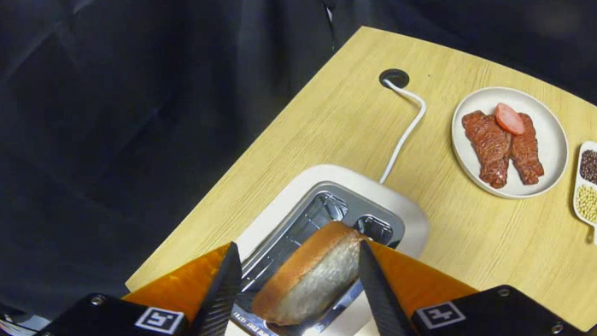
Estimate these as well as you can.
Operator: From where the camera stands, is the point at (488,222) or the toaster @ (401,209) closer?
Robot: The toaster @ (401,209)
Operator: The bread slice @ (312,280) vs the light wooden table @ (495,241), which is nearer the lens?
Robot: The bread slice
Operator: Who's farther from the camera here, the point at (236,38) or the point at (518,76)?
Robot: The point at (236,38)
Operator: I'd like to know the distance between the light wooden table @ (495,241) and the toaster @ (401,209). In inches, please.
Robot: 9in
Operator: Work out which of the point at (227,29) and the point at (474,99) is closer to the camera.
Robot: The point at (474,99)
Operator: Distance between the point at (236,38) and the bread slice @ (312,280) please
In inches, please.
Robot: 31in
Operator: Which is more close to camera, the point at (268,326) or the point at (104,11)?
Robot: The point at (268,326)
